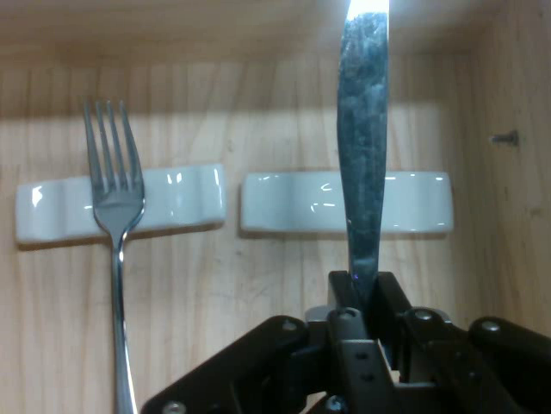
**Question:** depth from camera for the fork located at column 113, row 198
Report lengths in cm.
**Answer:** Looks like 27.3 centimetres.

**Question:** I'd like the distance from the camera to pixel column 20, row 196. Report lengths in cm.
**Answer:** Its depth is about 27.7 centimetres.

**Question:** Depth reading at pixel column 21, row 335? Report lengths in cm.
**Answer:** Maybe 27.2 centimetres.

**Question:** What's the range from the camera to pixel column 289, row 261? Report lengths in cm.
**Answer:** Estimated at 27.8 centimetres.

